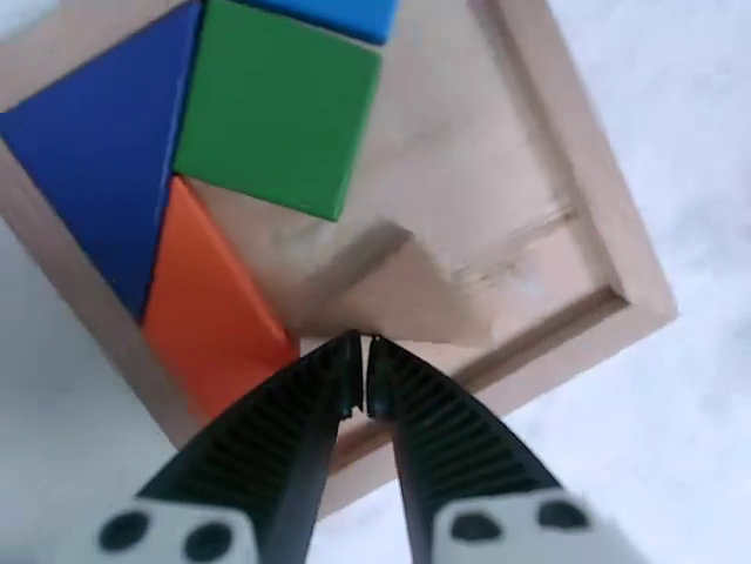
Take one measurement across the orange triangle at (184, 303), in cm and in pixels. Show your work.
Actual size ~ 2.6 cm
Opposite edges: (143, 333), (242, 263)
Size in the image = sqrt((242 - 143)**2 + (333 - 263)**2) = 121 px
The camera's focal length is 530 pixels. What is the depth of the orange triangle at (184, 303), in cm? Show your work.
Distance from the camera = focal length * actual size / size in the image = 530 * 2.6 / 121 = 11.4 cm
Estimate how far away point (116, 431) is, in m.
0.125
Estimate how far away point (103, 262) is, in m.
0.112
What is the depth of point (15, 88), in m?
0.106
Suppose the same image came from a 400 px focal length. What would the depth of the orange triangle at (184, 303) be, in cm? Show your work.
Distance from the camera = focal length * actual size / size in the image = 400 * 2.6 / 121 = 8.6 cm
